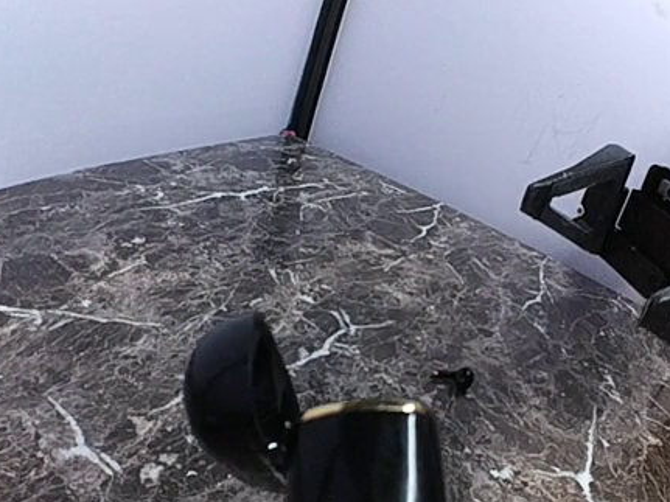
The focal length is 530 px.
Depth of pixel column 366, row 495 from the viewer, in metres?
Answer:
I'd say 0.061 m.
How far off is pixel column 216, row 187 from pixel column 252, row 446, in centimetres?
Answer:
Around 57.0 cm, point to point.
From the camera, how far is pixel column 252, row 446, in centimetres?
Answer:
That's 7.0 cm.
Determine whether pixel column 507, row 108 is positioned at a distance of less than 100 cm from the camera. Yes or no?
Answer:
yes
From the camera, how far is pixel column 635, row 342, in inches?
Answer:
It's 21.5 in away.
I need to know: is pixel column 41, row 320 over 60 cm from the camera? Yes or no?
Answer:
no
